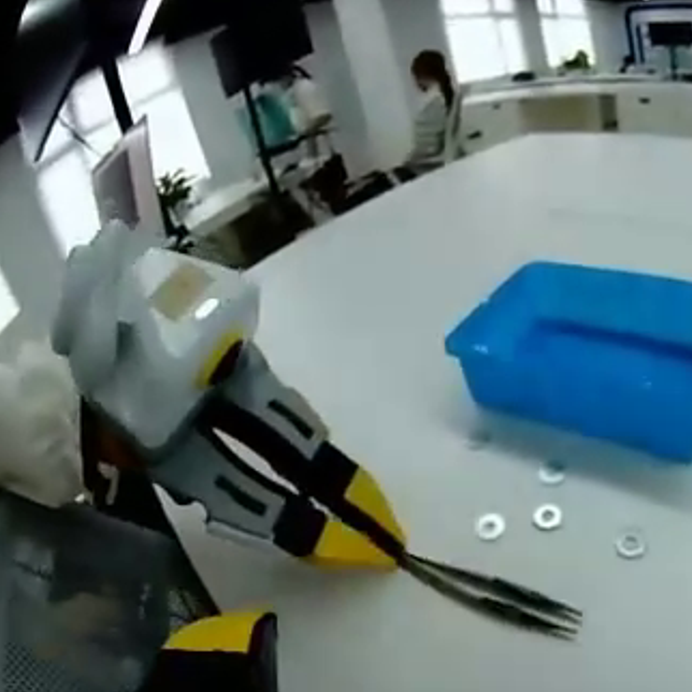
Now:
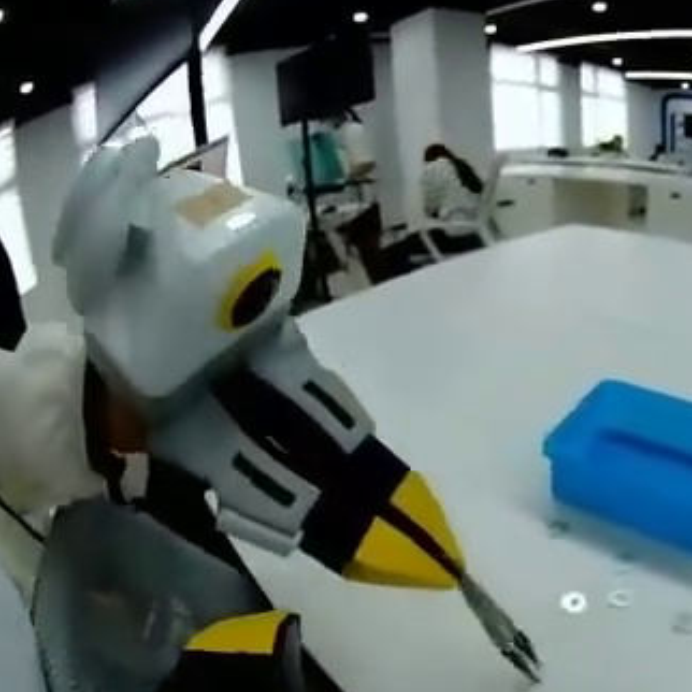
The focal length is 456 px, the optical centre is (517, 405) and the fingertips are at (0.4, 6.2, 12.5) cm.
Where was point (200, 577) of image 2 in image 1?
[127, 547]
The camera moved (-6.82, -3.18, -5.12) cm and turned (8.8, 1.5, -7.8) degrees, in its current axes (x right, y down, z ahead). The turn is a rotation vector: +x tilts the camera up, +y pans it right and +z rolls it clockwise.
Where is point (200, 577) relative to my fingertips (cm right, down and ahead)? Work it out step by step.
In image 1: (127, 547)
Lens distortion: too large to triangulate
Estimated depth ~ 24.8 cm
Right of the camera ~ -22.4 cm
Down from the camera ~ 12.1 cm
From the fingertips = (right, down, depth) - fingertips = (-22.4, 12.1, 24.8) - (0.4, 6.2, 12.5) = (-22.8, 5.9, 12.3) cm
Between the fingers? no
